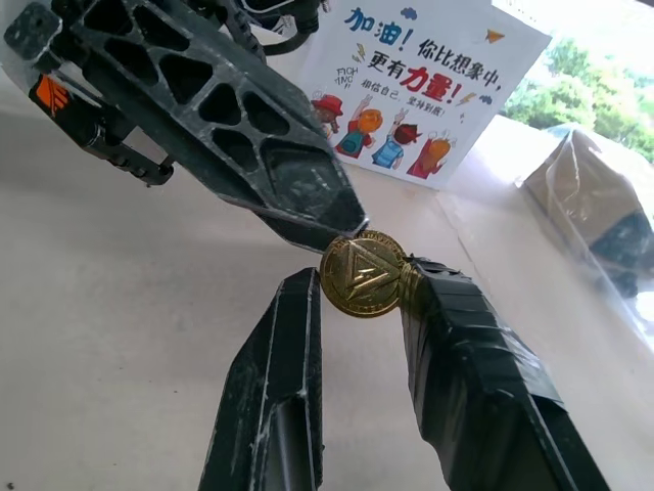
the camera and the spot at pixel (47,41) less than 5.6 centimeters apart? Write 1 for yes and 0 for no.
0
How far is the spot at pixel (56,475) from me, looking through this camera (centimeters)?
Around 12.2 centimeters.
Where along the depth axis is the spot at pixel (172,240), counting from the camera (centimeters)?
It's roughly 20.3 centimeters from the lens.
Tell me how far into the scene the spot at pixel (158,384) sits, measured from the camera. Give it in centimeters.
It's roughly 15.3 centimeters from the lens.
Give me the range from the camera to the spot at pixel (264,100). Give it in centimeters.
Maybe 7.9 centimeters.
